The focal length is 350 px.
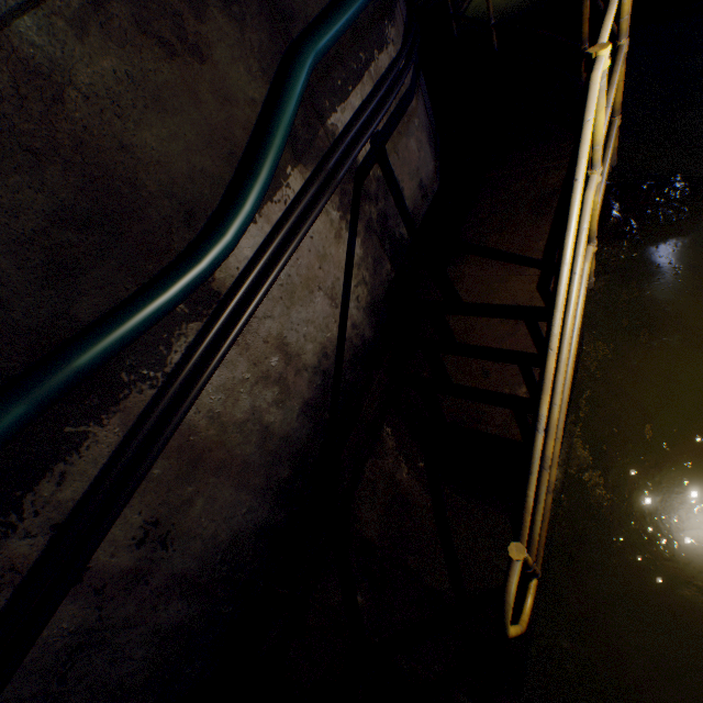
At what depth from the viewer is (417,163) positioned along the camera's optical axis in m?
3.12

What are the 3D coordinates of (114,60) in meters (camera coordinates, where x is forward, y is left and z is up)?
(1.24, 0.83, 1.02)

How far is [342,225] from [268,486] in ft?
5.89

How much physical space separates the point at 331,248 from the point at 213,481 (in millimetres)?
1597

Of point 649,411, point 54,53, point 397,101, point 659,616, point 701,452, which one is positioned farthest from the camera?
point 397,101

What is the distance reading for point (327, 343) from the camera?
249 centimetres

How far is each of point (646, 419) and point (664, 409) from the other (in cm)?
13

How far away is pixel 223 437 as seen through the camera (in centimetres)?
191

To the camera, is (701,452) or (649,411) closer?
(701,452)

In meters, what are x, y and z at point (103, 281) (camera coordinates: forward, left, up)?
(1.34, 0.95, 0.27)

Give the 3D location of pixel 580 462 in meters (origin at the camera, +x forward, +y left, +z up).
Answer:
(2.55, -1.66, -0.81)

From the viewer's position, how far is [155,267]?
1.49 meters

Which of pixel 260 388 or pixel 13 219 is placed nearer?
pixel 13 219

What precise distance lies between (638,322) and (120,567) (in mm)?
3845

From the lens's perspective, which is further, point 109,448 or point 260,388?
point 260,388

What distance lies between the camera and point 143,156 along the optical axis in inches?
54.2

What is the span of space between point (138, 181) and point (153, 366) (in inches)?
29.6

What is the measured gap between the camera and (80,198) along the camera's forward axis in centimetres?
124

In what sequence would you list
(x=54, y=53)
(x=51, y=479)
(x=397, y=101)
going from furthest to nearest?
(x=397, y=101), (x=51, y=479), (x=54, y=53)

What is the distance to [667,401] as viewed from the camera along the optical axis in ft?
8.25

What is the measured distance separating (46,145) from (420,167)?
9.08 ft

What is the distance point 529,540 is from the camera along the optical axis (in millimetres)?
1813

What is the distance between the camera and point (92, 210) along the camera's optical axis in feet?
4.18
